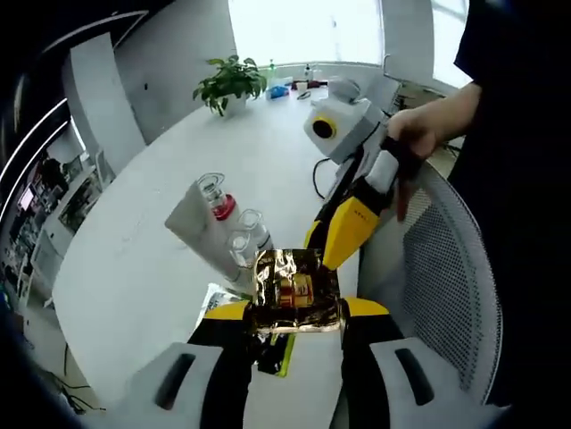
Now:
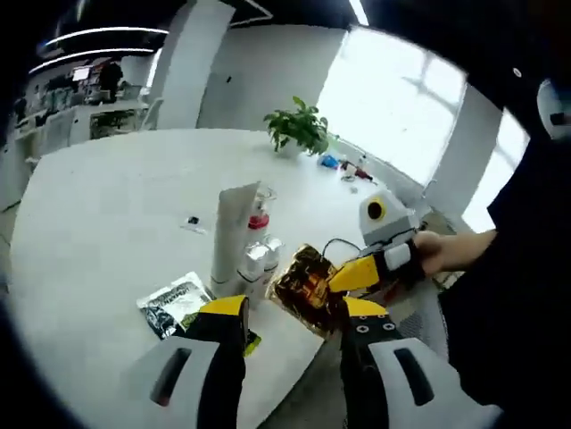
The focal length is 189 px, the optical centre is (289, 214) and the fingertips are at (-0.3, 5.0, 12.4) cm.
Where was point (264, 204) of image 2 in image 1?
[219, 189]
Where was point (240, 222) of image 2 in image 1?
[207, 225]
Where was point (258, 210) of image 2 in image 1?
[217, 200]
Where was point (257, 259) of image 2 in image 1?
[244, 247]
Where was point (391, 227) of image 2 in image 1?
[352, 137]
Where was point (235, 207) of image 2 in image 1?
[190, 221]
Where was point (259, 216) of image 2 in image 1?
[222, 204]
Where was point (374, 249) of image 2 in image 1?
[348, 168]
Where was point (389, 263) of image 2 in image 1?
[379, 188]
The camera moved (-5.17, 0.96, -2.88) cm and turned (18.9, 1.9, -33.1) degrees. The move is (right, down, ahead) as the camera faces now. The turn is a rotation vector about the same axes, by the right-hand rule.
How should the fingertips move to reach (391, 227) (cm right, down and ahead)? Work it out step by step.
In image 1: (352, 137)
Lens distortion: too large to triangulate
Depth by eye ≈ 21.8 cm
Right of the camera ≈ 13.2 cm
Down from the camera ≈ 1.7 cm
From the fingertips = (right, down, depth) - fingertips = (13.2, 1.7, 21.8) - (-0.3, 5.0, 12.4) = (13.5, -3.3, 9.4) cm
If I closed now, would that point be between the fingertips? no
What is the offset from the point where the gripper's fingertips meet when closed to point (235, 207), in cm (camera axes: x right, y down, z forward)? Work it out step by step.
In image 1: (190, 221)
Lens distortion: too large to triangulate
Depth by eye ≈ 19.7 cm
Right of the camera = (x - centre x) * depth / focal length = (235 - 289) * 19.7 / 189 = -5.6 cm
Down from the camera = (y - centre y) * depth / focal length = (207 - 214) * 19.7 / 189 = -0.7 cm
From the fingertips = (right, down, depth) - fingertips = (-5.6, -0.7, 19.7) - (-0.3, 5.0, 12.4) = (-5.3, -5.7, 7.3) cm
If I closed now, would that point be between the fingertips? no
